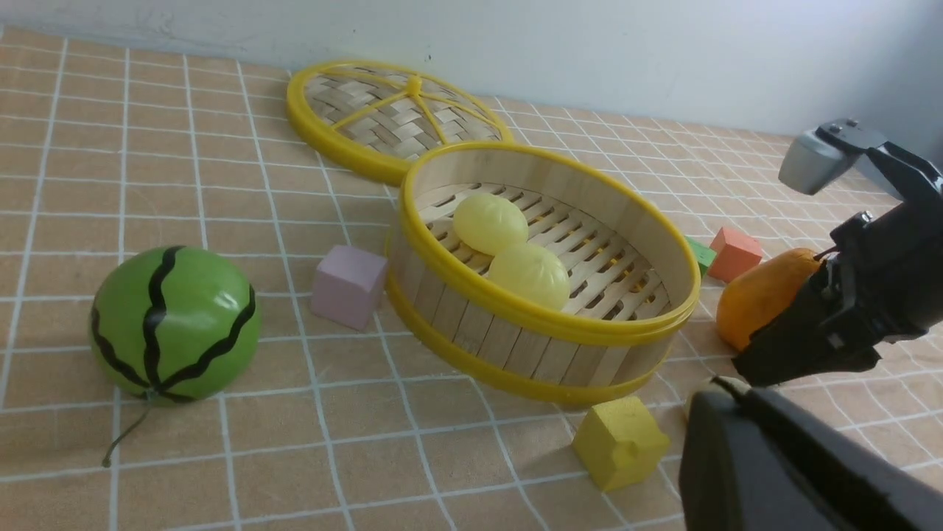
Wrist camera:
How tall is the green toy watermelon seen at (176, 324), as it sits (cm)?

7.3

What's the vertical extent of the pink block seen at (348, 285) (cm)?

3.5

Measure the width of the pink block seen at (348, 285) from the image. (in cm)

4.0

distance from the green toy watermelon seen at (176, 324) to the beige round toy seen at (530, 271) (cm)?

20.7

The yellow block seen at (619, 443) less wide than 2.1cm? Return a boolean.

False

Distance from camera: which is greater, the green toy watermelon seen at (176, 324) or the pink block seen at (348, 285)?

pink block

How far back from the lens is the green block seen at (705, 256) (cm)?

55.8

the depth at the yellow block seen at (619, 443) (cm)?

35.8

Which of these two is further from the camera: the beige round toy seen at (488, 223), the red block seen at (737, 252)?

red block

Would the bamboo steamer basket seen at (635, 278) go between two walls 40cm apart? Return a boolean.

True

